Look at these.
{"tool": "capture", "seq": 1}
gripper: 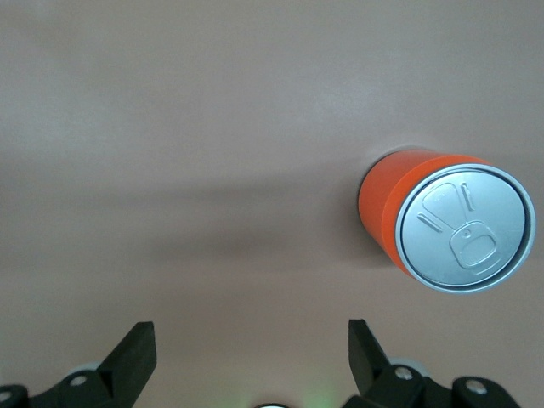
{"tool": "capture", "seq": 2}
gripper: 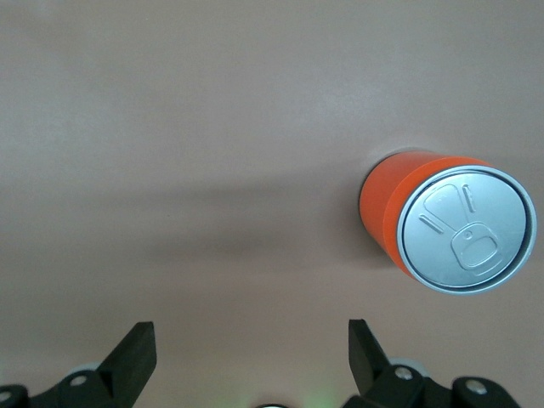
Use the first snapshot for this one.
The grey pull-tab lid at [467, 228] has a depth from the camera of sixteen inches.
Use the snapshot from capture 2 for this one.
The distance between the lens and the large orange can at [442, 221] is sixteen inches.
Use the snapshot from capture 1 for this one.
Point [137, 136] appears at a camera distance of twenty-four inches.
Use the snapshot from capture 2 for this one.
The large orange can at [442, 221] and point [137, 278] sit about twenty-two inches from each other.
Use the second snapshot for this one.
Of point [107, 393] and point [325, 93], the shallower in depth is point [107, 393].
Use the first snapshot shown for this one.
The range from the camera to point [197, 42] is twenty-two inches.
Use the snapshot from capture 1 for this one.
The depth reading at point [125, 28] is twenty-two inches.
